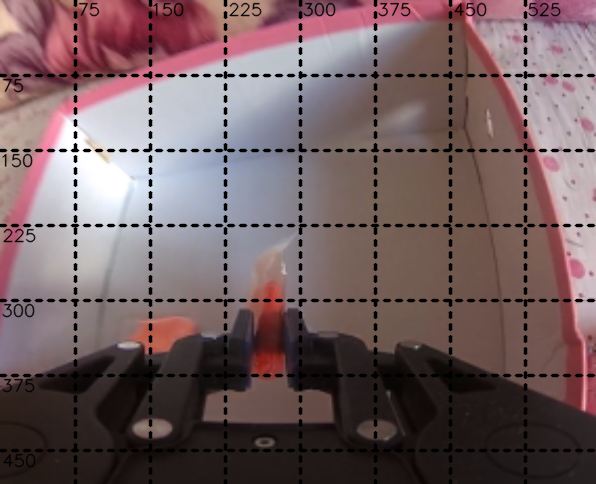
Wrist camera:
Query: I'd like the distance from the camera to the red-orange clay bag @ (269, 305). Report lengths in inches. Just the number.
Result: 5.2
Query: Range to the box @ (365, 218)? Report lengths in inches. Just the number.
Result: 9.2
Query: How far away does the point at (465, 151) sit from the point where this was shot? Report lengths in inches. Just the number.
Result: 9.1
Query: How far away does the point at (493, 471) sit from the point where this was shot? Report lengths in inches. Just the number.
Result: 1.8
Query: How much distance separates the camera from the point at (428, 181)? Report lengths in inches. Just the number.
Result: 9.1
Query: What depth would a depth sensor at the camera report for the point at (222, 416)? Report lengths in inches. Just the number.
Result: 8.2
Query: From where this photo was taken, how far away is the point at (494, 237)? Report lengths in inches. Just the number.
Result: 7.9
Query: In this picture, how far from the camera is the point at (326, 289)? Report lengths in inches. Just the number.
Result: 8.8
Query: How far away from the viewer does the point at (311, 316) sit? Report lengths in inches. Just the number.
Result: 8.6
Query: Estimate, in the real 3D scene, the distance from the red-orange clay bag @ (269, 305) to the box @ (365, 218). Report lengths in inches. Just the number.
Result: 4.7
